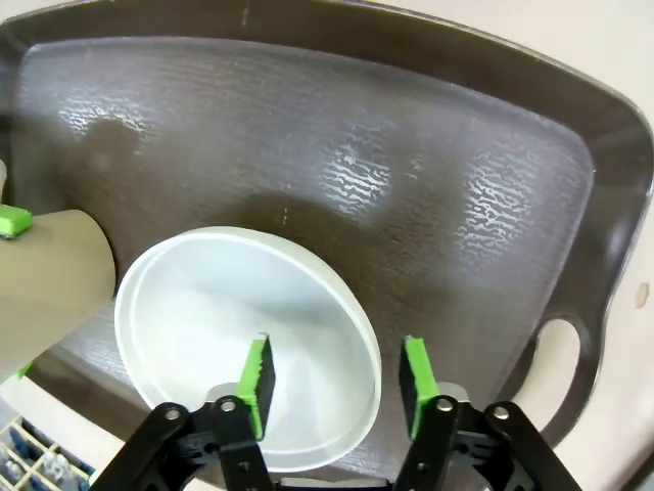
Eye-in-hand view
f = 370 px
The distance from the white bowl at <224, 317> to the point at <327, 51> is 0.123 metres.
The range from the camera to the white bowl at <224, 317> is 0.157 metres.
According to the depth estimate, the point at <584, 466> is 0.192 metres from the camera.
